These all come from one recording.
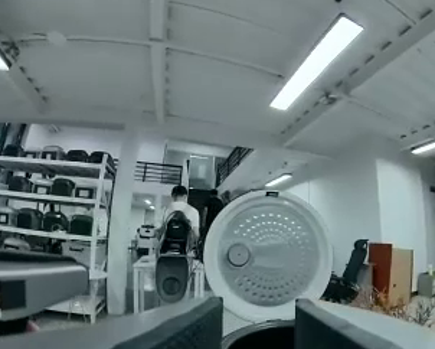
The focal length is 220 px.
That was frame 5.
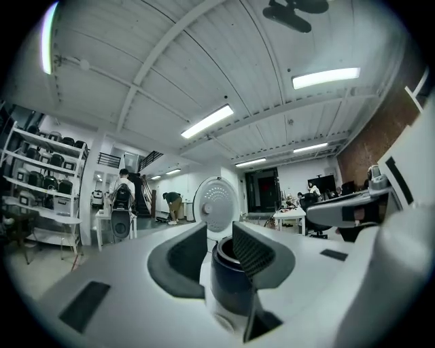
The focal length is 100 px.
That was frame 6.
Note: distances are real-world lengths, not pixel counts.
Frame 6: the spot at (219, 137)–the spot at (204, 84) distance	1.3 meters
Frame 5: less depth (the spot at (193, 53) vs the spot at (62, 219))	the spot at (193, 53)
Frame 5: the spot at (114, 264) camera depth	2.7 meters
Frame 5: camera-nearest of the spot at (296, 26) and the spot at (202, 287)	the spot at (296, 26)
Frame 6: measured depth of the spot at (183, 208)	4.1 meters
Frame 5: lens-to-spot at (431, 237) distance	2.8 meters
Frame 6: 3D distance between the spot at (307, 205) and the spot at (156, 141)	4.3 meters
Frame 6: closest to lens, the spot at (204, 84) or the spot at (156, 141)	the spot at (204, 84)
